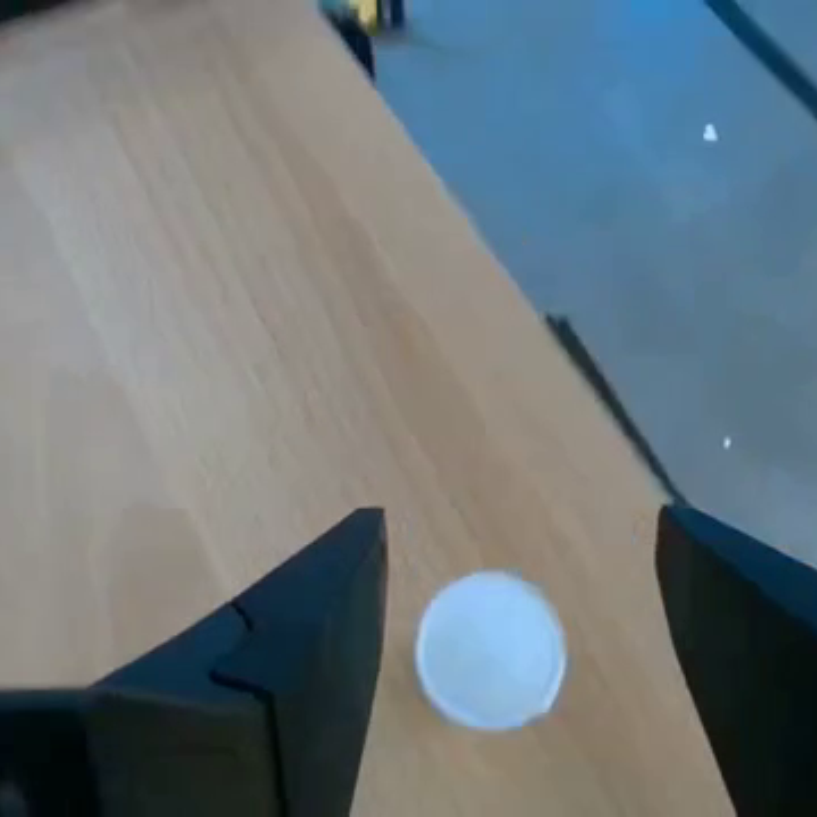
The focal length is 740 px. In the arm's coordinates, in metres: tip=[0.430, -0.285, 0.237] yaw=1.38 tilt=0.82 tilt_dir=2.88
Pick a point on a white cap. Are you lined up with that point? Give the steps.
White cap: pixel (491, 650)
Going straight down, the gripper lands at: (512, 574)
Error right in the picture ≈ -0.004 m
Error up in the picture ≈ -0.013 m
Picture right, in the arm's axes = (cos(yaw), sin(yaw)) = (cos(1.38), sin(1.38)) = (0.190, 0.982)
Picture up, in the arm's axes = (-sin(yaw), cos(yaw)) = (-0.982, 0.190)
Move = error right × picture right + error up × picture up = -0.004 × (0.190, 0.982) + (-0.013) × (-0.982, 0.190) = (0.012, -0.006) m
Goal = tip + move = (0.430, -0.285) + (0.012, -0.006) = (0.442, -0.291) m
Distance to move = √(0.012² + (-0.006)²) = 0.013 m
Lined up (within 0.02 m)? 0.013 < 0.02, so yes
